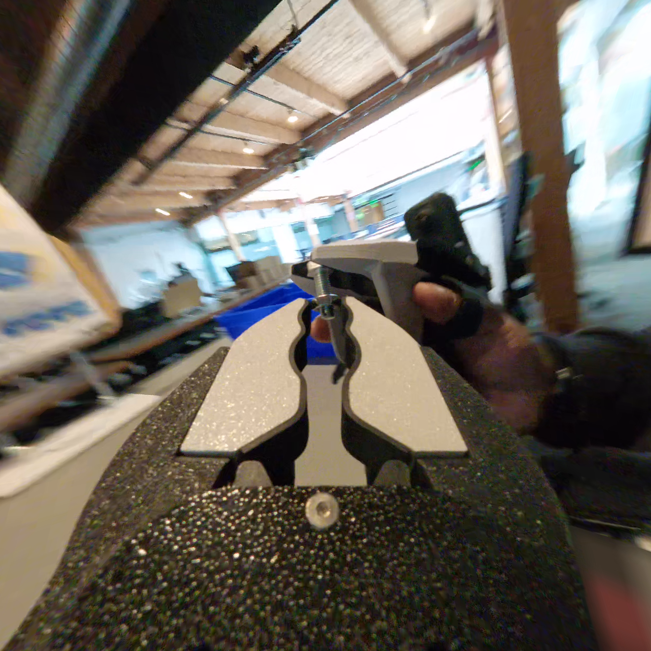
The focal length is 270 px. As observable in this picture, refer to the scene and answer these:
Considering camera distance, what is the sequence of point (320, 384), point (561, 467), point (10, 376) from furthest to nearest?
point (10, 376), point (320, 384), point (561, 467)

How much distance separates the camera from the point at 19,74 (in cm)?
257.2

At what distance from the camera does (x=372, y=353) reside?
0.308 ft

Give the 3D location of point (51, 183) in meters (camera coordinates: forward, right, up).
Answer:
(3.720, -3.729, 1.933)

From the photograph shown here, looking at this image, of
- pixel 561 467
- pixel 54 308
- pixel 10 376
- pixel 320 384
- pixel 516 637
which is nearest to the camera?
pixel 516 637

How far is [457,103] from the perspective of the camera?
193.74 inches

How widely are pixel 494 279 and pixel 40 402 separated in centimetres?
202.8

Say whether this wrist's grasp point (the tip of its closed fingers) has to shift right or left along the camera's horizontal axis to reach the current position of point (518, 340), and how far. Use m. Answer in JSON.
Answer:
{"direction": "right", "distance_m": 0.114}

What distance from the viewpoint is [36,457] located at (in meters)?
0.45

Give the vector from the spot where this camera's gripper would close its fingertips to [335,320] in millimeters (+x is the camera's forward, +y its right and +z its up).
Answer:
(12, 6, -7)

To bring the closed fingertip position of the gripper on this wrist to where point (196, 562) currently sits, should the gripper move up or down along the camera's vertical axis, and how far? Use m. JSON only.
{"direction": "down", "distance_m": 0.047}

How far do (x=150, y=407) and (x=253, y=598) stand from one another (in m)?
0.56

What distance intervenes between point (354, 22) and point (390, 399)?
5.14 metres

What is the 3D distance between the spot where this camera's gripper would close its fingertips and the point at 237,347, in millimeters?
60

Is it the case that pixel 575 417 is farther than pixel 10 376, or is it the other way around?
pixel 10 376

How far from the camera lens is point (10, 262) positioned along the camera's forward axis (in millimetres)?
496

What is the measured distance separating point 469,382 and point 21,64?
14.754 feet

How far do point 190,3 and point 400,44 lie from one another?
149.12 inches

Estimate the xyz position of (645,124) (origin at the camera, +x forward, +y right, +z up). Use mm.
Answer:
(466, 545, 342)

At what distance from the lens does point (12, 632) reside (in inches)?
7.29

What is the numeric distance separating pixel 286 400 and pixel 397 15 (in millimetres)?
5503

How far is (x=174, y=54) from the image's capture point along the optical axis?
6.856ft

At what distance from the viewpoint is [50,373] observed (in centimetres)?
305.6

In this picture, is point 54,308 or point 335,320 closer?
point 335,320

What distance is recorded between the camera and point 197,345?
2.50 m

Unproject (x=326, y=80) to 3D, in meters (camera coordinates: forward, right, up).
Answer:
(4.522, 0.020, 4.050)

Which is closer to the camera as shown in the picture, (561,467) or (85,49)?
(561,467)
